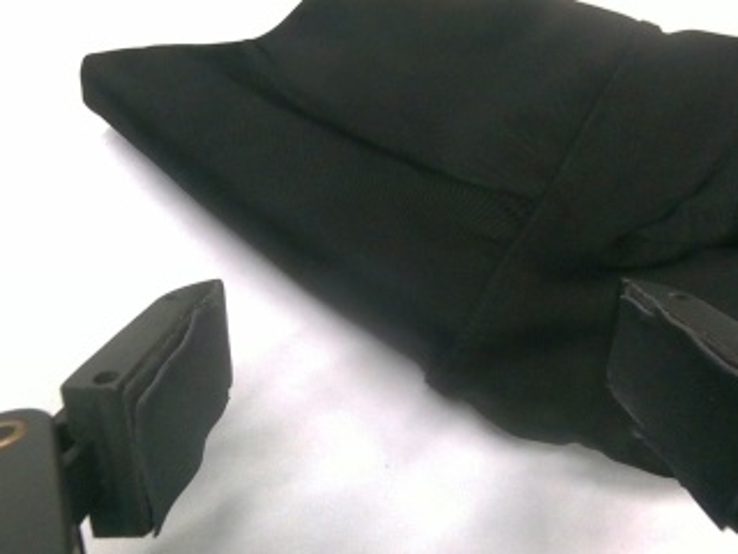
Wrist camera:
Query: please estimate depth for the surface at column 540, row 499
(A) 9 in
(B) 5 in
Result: (B)
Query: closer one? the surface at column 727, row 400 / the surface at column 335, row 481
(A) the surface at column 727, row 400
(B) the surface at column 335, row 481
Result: (A)
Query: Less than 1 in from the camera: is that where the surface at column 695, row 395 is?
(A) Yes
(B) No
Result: (B)
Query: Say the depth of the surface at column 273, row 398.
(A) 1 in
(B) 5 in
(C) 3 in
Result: (B)
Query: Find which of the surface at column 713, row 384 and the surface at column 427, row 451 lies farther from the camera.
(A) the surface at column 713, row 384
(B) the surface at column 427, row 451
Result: (B)
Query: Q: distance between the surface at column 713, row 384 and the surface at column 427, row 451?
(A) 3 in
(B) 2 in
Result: (A)
